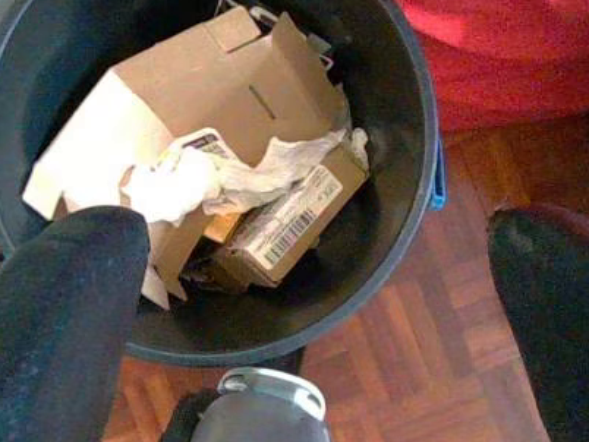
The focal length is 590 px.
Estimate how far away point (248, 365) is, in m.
0.366
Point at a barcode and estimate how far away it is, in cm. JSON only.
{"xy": [298, 226], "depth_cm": 49.7}
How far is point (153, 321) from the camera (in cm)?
43.3
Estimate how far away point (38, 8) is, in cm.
38.1
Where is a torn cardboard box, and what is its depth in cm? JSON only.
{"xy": [235, 82], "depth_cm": 46.6}
